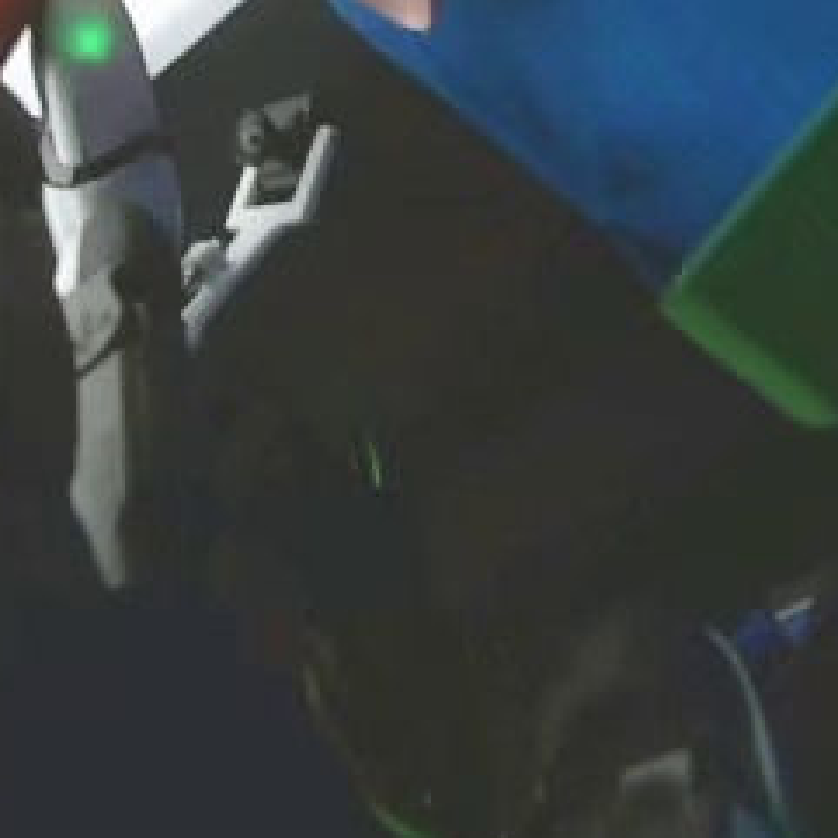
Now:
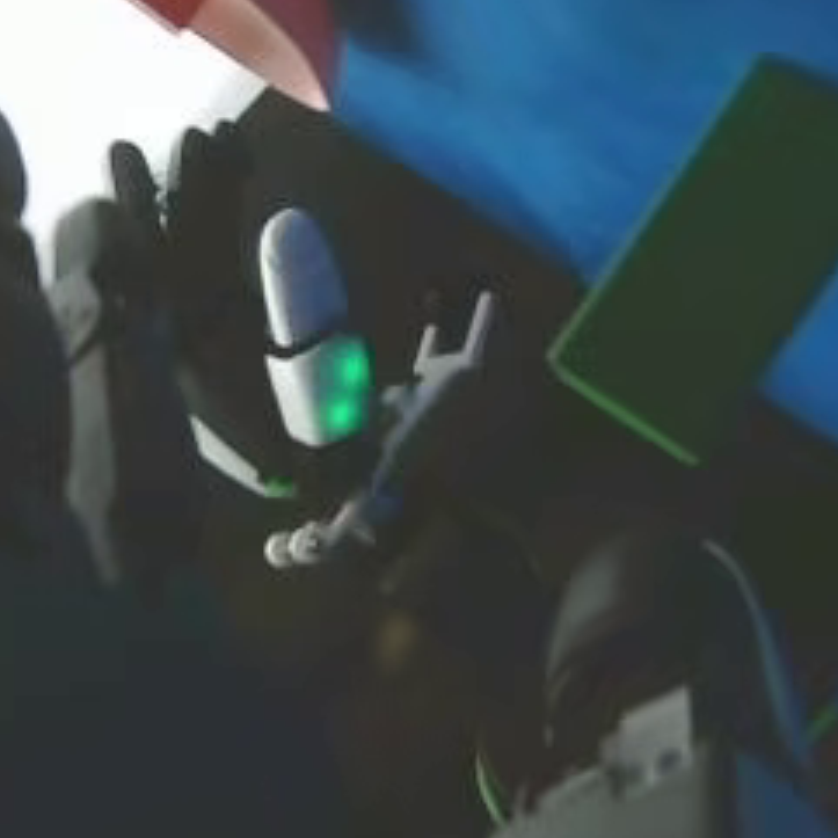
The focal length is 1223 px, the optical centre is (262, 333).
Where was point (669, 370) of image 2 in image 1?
[824, 303]
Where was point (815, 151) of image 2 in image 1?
out of view
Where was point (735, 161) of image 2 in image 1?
out of view
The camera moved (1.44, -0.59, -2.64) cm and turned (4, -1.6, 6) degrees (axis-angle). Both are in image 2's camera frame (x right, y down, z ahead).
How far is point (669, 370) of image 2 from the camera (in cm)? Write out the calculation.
Match in image 1: (824, 303)
Lens distortion: too large to triangulate
Estimated depth ~ 16.7 cm
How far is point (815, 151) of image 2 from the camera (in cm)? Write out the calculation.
Match in image 1: out of view, so can't triangulate
Estimated depth ~ 16.4 cm
